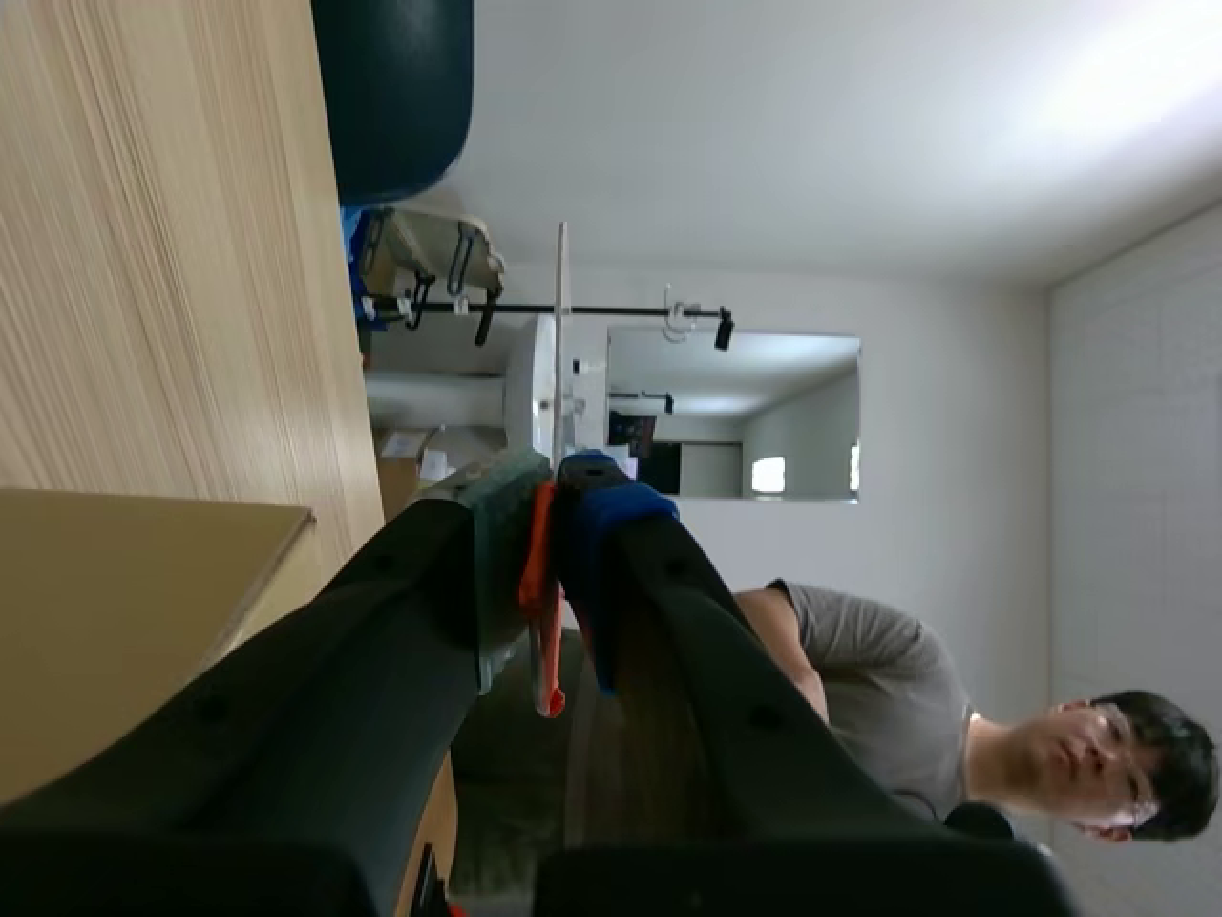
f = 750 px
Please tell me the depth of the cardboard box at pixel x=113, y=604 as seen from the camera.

~6.2 inches

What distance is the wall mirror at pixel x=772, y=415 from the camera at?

~106.7 inches

